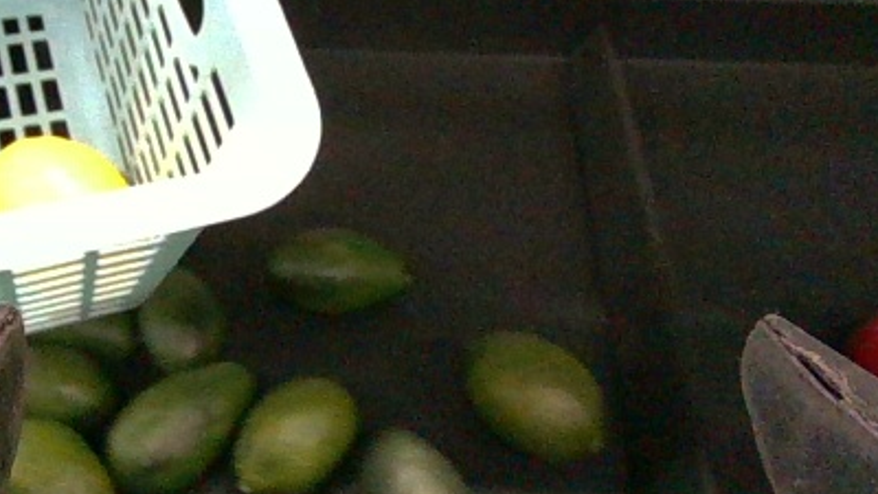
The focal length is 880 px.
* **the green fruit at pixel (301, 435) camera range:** 0.463 m
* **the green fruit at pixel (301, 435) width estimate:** 0.077 m
